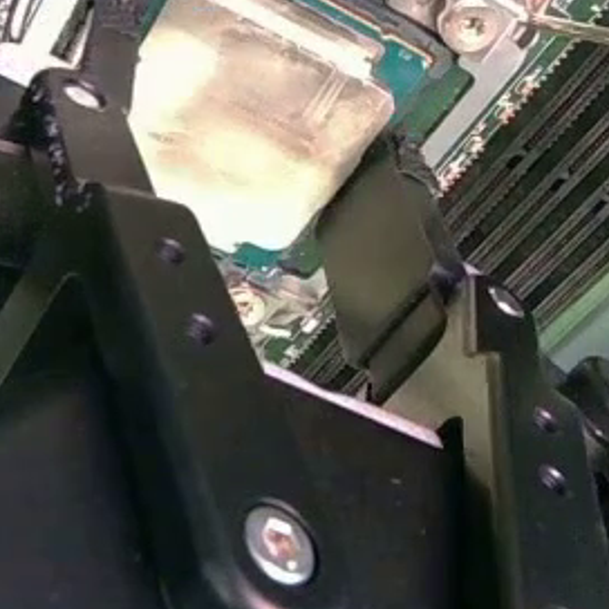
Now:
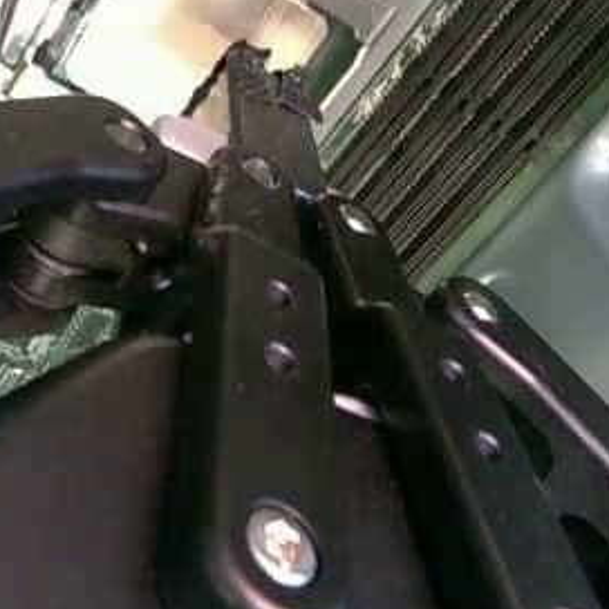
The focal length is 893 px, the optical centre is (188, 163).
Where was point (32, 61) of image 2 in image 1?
hidden
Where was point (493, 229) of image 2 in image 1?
[589, 317]
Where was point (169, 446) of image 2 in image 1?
on the gripper
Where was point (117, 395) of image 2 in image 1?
on the gripper
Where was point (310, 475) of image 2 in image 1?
on the gripper
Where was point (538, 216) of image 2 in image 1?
out of view
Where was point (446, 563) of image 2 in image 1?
on the gripper
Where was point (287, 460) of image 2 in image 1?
on the gripper
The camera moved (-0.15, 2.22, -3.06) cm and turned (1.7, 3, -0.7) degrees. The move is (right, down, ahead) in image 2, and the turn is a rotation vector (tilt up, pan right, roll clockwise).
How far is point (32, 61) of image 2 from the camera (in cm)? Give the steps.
Same point in image 1: hidden, so can't triangulate
Depth by eye ≈ 18.4 cm
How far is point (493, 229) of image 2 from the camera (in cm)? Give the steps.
Same point in image 1: (589, 317)
Lens distortion: small
Without the rotation = (589, 317) rotated by (-1.7, -3, 0.7) degrees = (534, 345)
Parallax in y = 345 − 229 = 116 px
Pixels from centre = 345 − 163 = 182 px
Depth = (focal length × move down − pixels from centre × move ahead) ÷ parallax = (893 × 2.22 − 182 × (-3.06)) ÷ 116 = (1982.46 − (-556.92)) ÷ 116 = 2539.38 ÷ 116 = 21.9 cm
